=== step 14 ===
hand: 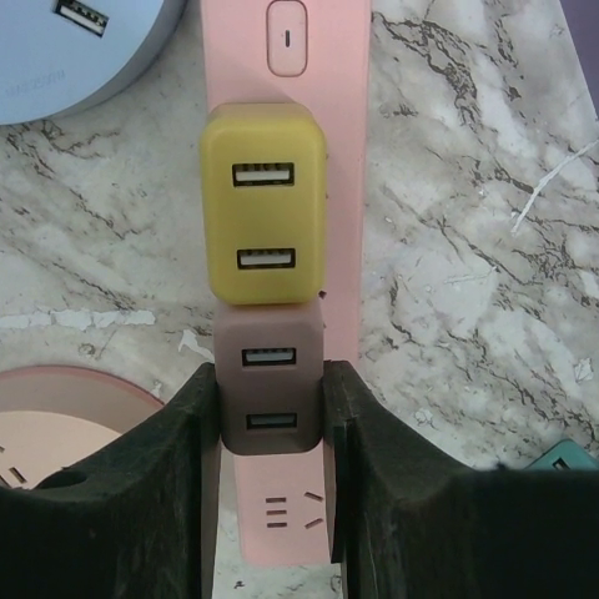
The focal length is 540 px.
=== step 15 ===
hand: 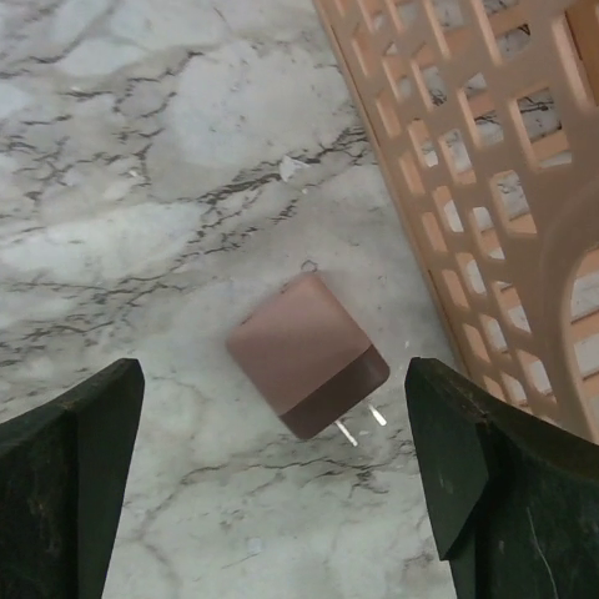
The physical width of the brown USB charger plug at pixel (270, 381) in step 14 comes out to 2.5 cm.
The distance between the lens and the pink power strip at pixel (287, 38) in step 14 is 13.9 cm.
